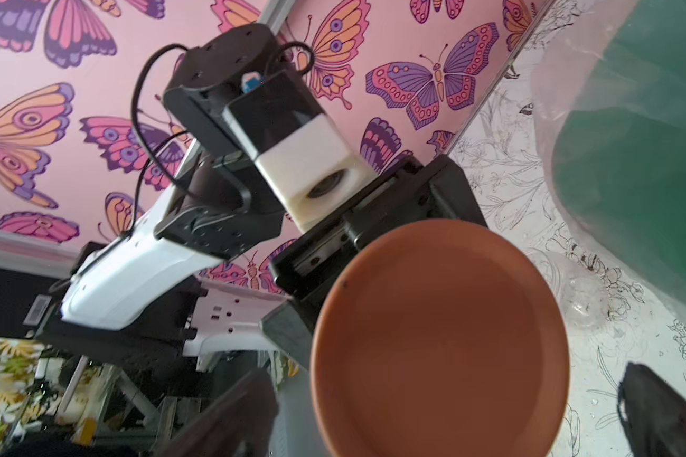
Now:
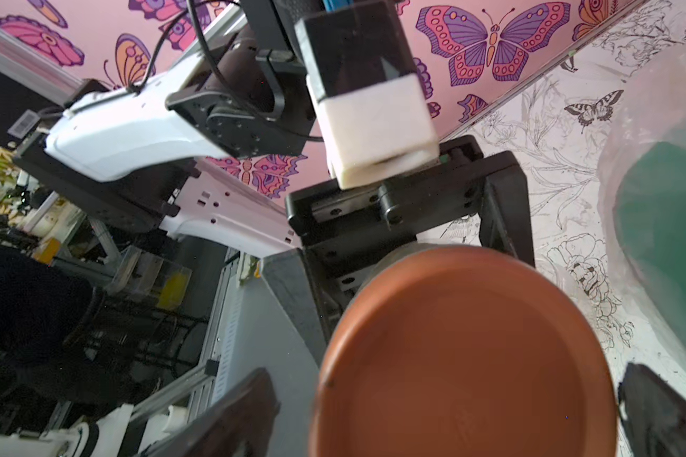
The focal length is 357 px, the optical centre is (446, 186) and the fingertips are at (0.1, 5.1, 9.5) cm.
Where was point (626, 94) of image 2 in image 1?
[534, 84]
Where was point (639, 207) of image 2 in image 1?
[574, 171]
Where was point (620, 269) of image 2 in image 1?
[573, 227]
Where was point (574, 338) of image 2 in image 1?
[507, 261]
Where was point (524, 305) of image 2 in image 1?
[458, 249]
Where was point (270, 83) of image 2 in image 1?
[232, 182]
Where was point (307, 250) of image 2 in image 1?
[300, 303]
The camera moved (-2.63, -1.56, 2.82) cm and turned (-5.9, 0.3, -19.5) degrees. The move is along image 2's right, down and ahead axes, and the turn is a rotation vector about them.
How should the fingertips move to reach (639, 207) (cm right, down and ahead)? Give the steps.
Same point in image 1: (574, 171)
Lens distortion: small
Without the rotation = (574, 171) rotated by (5.9, -0.3, 19.5) degrees = (576, 178)
Shift in x = 576 − 639 = -63 px
Pixels from centre = 576 − 446 = 130 px
Depth = (focal length × move right − pixels from centre × move ahead) / shift = (357 × (-2.63) − 130 × 2.82) / (-63) = (-938.91 − 366.6) / (-63) = -1305.51 / (-63) = 20.7 cm
Right of the camera = (x − centre x) × depth / focal length = (639 − 446) × 20.7 / 357 = 11.2 cm
Down from the camera = (y − centre y) × depth / focal length = (207 − 186) × 20.7 / 357 = 1.2 cm
Offset = (right, down, depth) − fingertips = (11.2, 1.2, 20.7) − (0.1, 5.1, 9.5) = (11.1, -3.9, 11.2) cm
Is that point where the fingertips would close? no
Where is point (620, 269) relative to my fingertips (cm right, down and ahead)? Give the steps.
Same point in image 1: (573, 227)
Lens distortion: small
Without the rotation = (573, 227) rotated by (5.9, -0.3, 19.5) degrees = (555, 230)
Shift in x = 555 − 620 = -65 px
Pixels from centre = 555 − 446 = 109 px
Depth = (focal length × move right − pixels from centre × move ahead) / shift = (357 × (-2.63) − 109 × 2.82) / (-65) = (-938.91 − 307.38) / (-65) = -1246.29 / (-65) = 19.2 cm
Right of the camera ≈ 9.4 cm
Down from the camera ≈ 4.2 cm
Offset = (right, down, depth) − fingertips = (9.4, 4.2, 19.2) − (0.1, 5.1, 9.5) = (9.3, -0.9, 9.7) cm
Is that point where the fingertips would close? no
